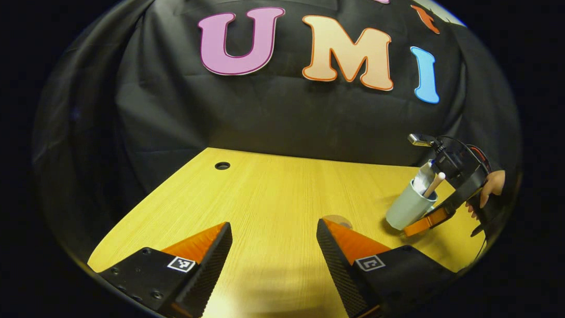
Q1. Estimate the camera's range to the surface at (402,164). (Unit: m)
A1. 0.652 metres.

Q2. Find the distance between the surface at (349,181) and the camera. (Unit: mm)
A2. 527 millimetres.

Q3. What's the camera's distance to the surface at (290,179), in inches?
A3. 20.0 inches.

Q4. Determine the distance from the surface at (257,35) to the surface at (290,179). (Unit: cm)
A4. 53.1 centimetres.

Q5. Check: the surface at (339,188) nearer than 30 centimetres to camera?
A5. No.

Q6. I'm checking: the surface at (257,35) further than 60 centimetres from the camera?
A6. No.

